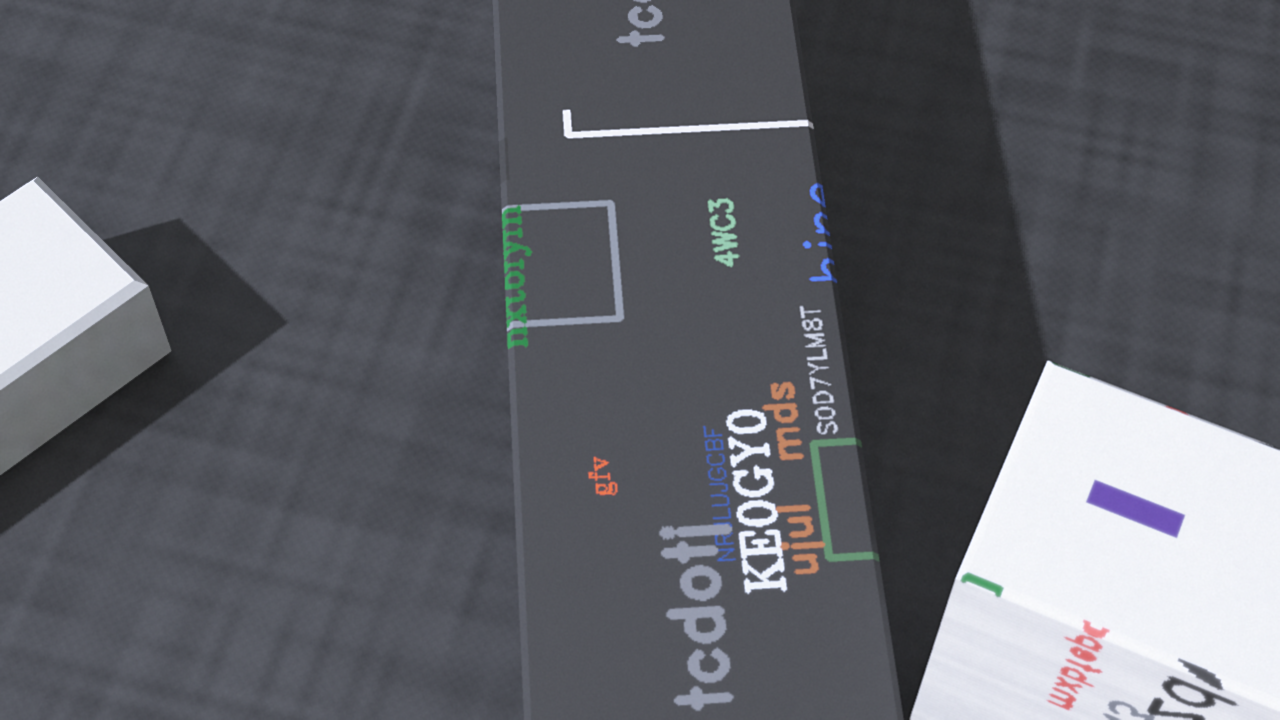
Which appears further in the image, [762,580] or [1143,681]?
[762,580]

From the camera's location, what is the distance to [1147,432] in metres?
0.199

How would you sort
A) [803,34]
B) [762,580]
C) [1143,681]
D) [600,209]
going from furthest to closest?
[803,34] > [600,209] > [762,580] > [1143,681]

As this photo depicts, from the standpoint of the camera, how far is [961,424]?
0.924 ft

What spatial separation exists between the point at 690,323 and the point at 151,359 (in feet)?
0.277

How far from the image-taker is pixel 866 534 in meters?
0.231

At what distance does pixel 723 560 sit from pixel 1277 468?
0.209 feet

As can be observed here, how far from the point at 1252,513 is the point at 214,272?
16.1 cm

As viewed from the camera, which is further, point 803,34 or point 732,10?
point 803,34

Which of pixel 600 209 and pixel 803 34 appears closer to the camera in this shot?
pixel 600 209

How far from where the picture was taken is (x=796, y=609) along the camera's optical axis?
22.6cm

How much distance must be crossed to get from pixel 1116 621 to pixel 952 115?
0.455 ft

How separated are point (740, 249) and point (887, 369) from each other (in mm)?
43

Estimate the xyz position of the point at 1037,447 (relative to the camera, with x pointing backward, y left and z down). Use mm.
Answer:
(-198, -40, 9)

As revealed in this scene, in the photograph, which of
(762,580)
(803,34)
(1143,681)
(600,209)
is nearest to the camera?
(1143,681)

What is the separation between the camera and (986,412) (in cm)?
28.3

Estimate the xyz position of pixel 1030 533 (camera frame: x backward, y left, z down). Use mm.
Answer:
(-193, -38, 17)

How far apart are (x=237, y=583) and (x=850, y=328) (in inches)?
3.72

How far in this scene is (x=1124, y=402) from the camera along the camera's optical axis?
20.1 cm

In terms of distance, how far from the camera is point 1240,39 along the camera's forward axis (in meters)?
0.321

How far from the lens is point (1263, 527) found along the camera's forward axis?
0.194 m

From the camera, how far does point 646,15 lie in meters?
0.274

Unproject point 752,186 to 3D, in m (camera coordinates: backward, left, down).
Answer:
(-0.258, -0.015, -0.023)
